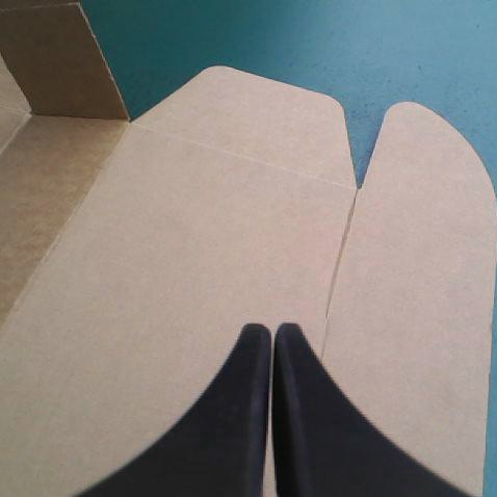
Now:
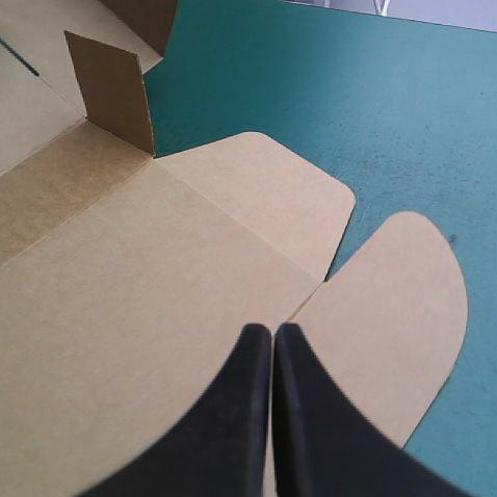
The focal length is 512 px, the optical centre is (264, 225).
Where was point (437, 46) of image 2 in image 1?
out of view
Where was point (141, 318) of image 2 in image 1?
[119, 305]
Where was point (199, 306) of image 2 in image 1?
[180, 287]
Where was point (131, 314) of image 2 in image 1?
[107, 300]
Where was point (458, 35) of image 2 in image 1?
out of view
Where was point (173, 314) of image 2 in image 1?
[152, 298]
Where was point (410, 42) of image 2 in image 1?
out of view
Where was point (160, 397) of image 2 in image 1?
[144, 391]
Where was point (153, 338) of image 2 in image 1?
[132, 326]
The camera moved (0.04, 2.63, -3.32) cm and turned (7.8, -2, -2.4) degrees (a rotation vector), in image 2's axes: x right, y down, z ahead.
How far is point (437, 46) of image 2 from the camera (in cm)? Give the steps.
In image 1: out of view, so can't triangulate
Depth by eye: about 60.7 cm
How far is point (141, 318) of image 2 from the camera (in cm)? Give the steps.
In image 1: (119, 305)
Lens distortion: small
Without the rotation = (119, 305) rotated by (-7.8, 2, 2.4) degrees = (129, 371)
Disparity in y = 371 - 318 = 53 px
Pixels from centre = 371 - 225 = 146 px
Depth = (focal length * move down - pixels from centre * move ahead) / disparity = (512 * 2.63 - 146 * (-3.32)) / 53 = (1346.56 - (-484.72)) / 53 = 1831.28 / 53 = 34.6 cm
